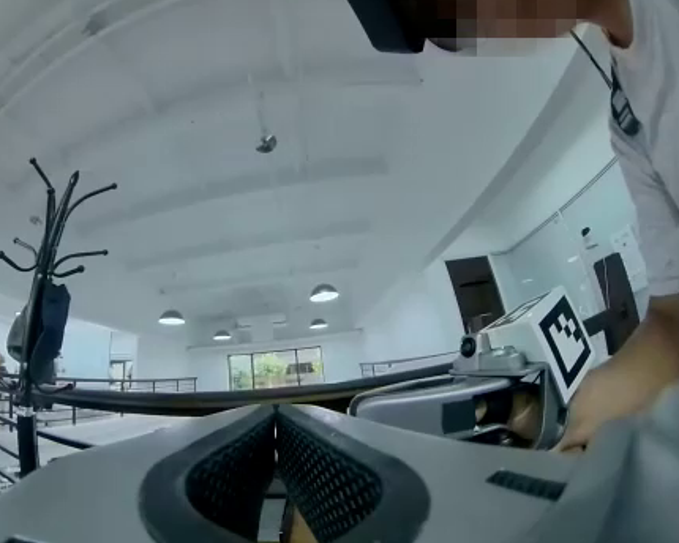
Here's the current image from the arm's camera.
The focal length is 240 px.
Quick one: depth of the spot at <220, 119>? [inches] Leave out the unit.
94.6
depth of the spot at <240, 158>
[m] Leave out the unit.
3.032
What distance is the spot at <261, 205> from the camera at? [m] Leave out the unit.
4.047
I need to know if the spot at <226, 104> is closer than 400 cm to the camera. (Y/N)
Y
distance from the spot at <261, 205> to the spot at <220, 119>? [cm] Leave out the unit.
178.8
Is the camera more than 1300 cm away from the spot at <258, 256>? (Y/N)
N
